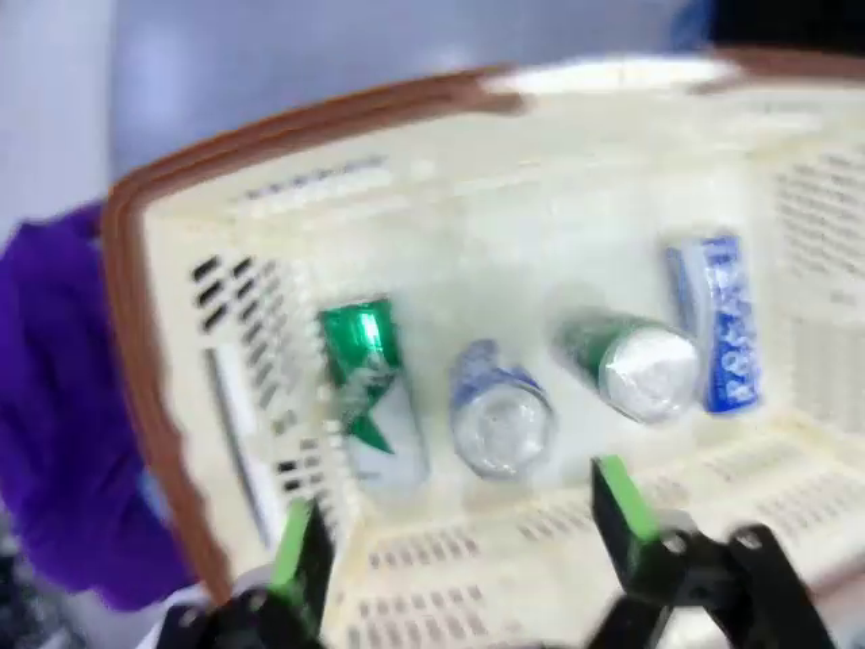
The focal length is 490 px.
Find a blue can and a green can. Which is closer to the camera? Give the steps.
Blue can: at (707, 267), depth ~ 29.1 cm
Green can: at (385, 449), depth ~ 34.3 cm
Comparison: 29.1 < 34.3
Answer: blue can
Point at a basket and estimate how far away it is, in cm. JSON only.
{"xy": [449, 557], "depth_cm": 30.5}
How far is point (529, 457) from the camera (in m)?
0.219
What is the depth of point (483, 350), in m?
0.333
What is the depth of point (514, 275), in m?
0.346
